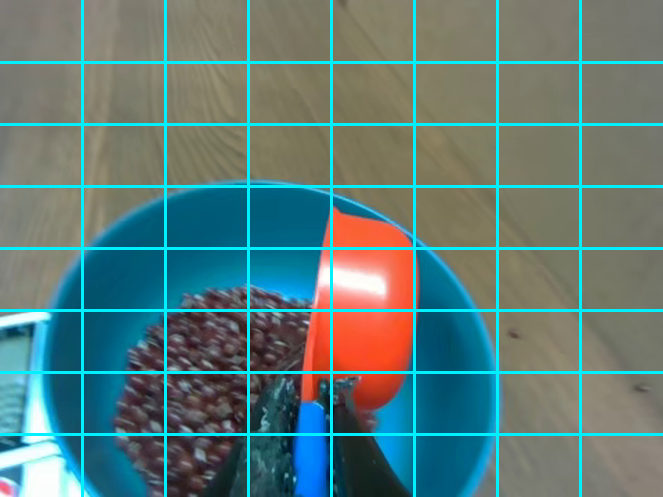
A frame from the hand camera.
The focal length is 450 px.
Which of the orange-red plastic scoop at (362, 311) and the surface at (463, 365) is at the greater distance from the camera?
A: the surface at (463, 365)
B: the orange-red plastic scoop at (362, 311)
A

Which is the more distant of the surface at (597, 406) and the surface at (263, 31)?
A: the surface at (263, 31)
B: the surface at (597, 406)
A

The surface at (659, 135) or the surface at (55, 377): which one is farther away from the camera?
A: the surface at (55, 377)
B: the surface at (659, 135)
B

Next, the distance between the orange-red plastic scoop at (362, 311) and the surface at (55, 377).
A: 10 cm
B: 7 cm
A

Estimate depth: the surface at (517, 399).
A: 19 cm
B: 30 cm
B

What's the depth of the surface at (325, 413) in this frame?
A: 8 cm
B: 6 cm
A

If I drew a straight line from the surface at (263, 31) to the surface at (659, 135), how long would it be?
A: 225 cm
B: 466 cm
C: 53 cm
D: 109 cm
C

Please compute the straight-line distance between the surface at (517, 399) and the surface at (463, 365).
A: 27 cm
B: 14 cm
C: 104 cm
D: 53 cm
B

